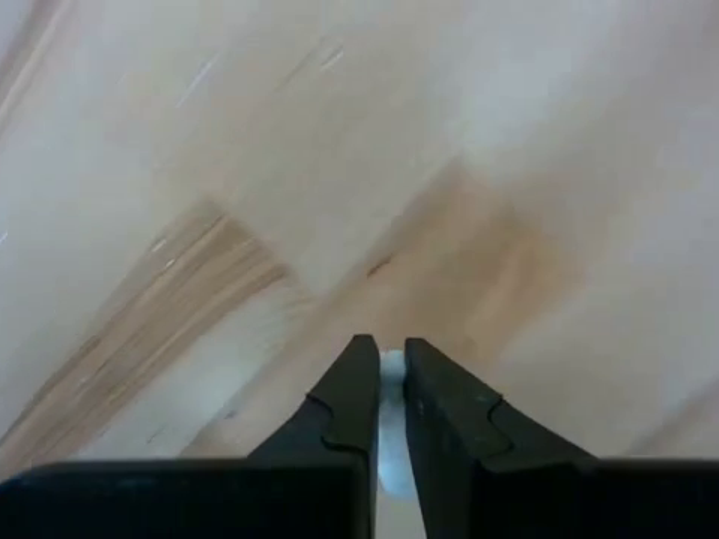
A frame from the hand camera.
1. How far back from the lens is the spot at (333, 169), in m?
Its depth is about 0.118 meters.
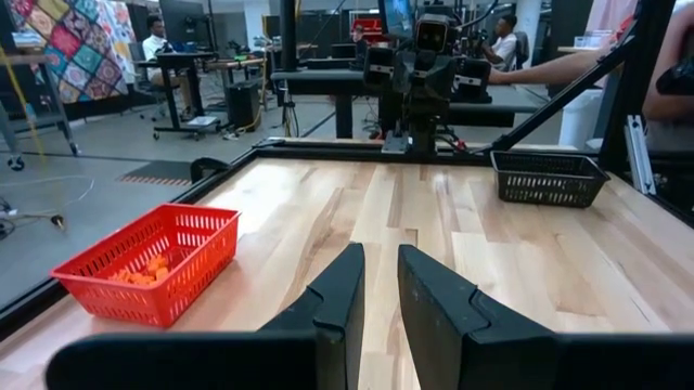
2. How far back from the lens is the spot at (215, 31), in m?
Its depth is about 4.395 meters.
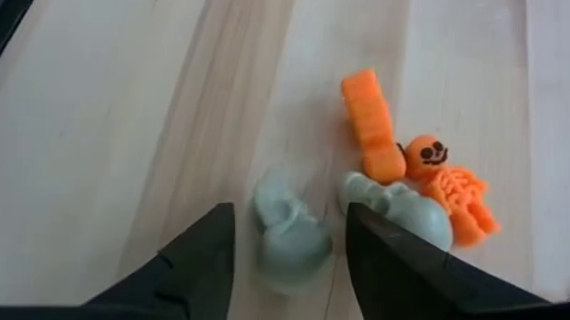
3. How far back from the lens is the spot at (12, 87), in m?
Its depth is about 0.128 meters.
